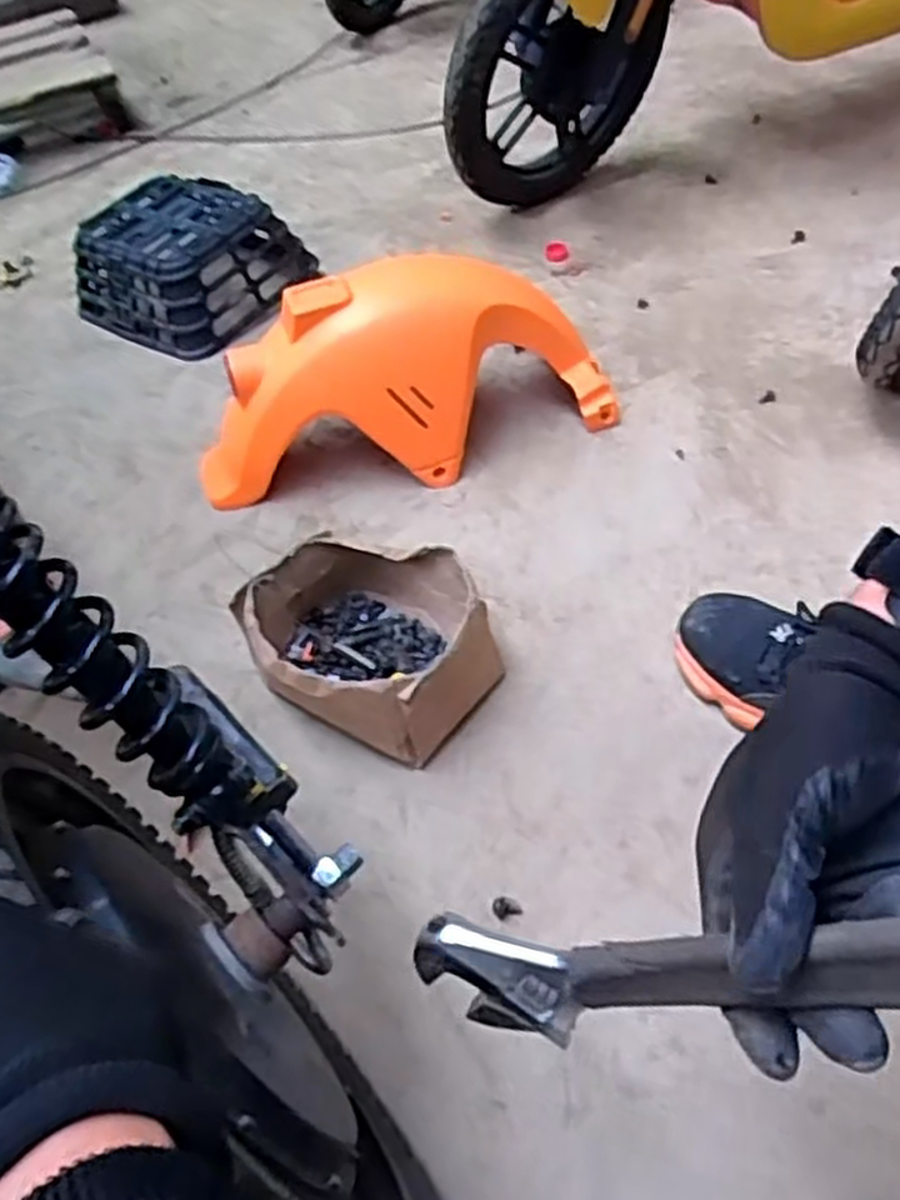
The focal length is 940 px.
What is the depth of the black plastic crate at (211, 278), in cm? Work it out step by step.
Opposite edges: (74, 272), (321, 272)
Real span ≈ 35.1 cm
Apparent span = 321 - 74 = 247 px
Distance = focal length × real span / apparent span = 940 × 35.1 / 247 = 133.6 cm
